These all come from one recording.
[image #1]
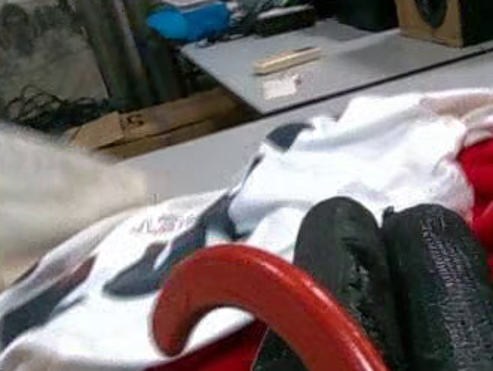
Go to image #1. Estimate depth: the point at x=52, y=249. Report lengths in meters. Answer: 0.400 meters
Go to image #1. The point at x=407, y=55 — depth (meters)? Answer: 0.959 meters
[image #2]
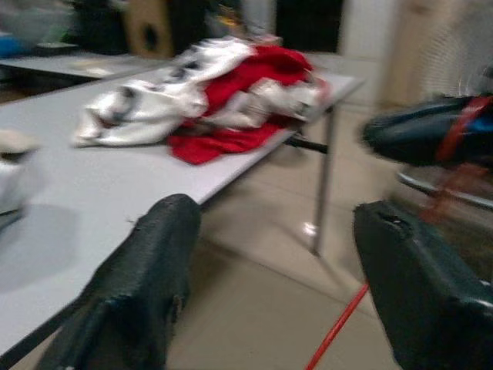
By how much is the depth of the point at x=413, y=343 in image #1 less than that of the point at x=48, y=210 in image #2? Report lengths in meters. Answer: 0.315 meters
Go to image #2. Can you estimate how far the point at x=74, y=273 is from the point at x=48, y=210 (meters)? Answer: 0.129 meters
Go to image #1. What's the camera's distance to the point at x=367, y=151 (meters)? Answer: 0.253 meters
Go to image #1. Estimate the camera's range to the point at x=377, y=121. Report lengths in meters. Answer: 0.255 meters
